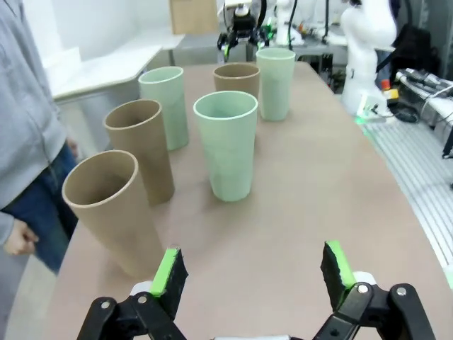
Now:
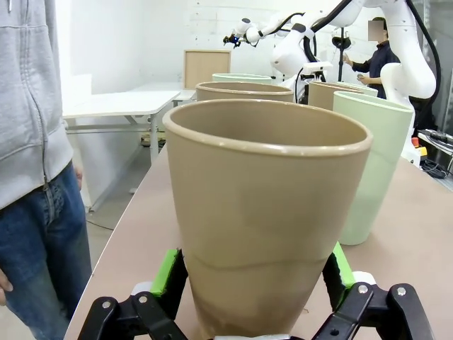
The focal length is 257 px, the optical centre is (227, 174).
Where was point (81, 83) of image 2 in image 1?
[70, 57]
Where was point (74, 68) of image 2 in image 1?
[64, 39]
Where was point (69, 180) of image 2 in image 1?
[66, 156]
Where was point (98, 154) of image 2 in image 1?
[100, 109]
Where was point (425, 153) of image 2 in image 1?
[395, 96]
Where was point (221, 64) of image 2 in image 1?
[206, 9]
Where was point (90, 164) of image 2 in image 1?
[93, 120]
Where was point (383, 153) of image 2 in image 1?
[223, 143]
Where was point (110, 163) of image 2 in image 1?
hidden
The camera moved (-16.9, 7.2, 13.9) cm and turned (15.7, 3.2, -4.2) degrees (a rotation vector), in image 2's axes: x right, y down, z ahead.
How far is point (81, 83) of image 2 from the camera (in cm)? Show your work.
Same point in image 1: (70, 57)
Lens distortion: too large to triangulate
Estimated depth ≈ 113.5 cm
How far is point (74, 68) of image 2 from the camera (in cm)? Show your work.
Same point in image 1: (64, 39)
Lens distortion: too large to triangulate
Estimated depth ≈ 148.1 cm
